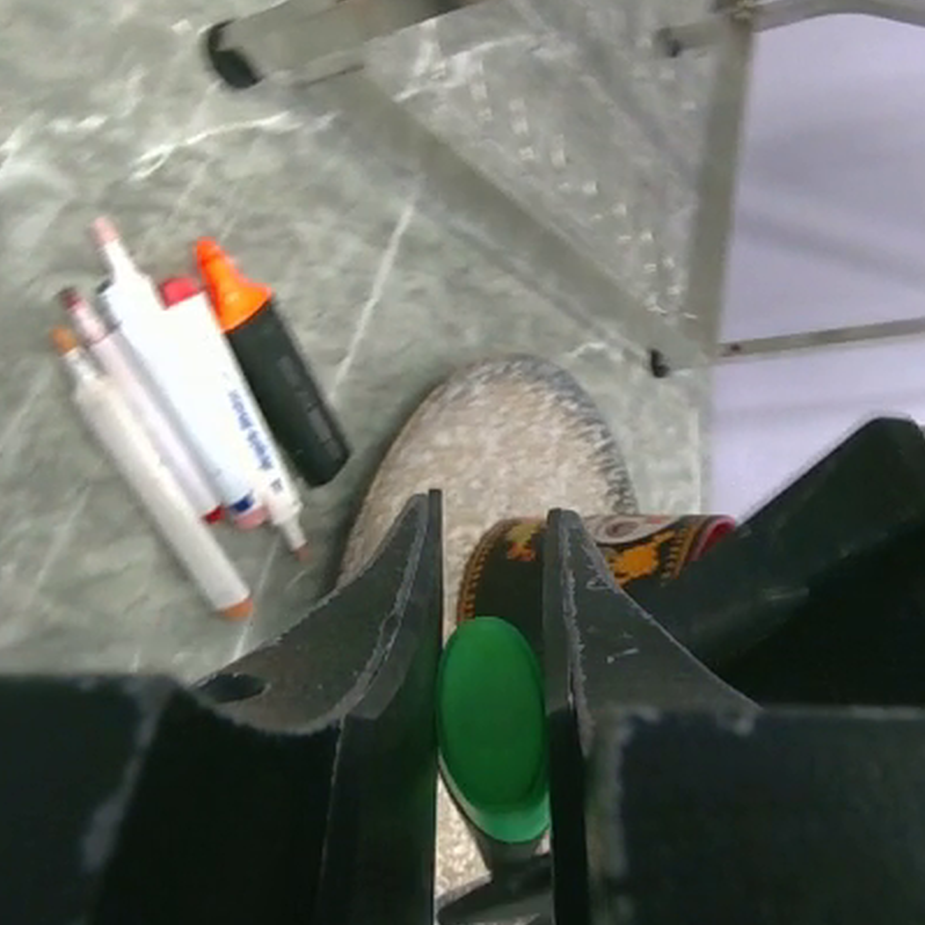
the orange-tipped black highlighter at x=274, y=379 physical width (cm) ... 2
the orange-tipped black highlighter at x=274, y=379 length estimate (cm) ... 10
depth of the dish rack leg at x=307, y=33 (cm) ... 31
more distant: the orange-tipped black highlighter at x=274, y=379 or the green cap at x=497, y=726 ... orange-tipped black highlighter
